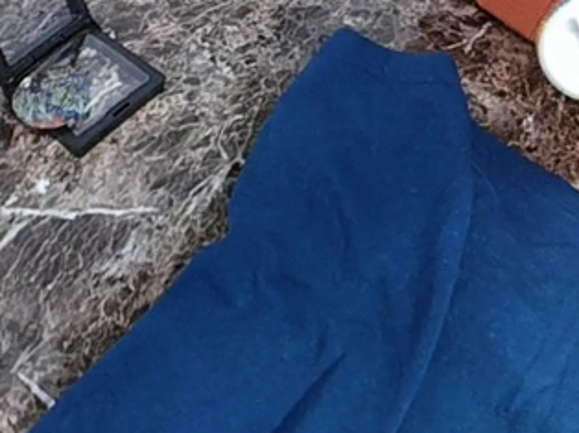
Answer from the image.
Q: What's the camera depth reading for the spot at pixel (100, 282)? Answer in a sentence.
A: From where the picture was taken, the spot at pixel (100, 282) is about 29.5 centimeters away.
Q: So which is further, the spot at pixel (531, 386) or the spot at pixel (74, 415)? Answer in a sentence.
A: Of the pair the spot at pixel (531, 386) and the spot at pixel (74, 415), the one farther out is the spot at pixel (531, 386).
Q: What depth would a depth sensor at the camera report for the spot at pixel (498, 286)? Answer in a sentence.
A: The camera sees the spot at pixel (498, 286) at a depth of 31.4 centimeters.
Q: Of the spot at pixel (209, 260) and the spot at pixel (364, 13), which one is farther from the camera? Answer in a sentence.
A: Of the spot at pixel (364, 13) and the spot at pixel (209, 260), the one farther from the camera is the spot at pixel (364, 13).
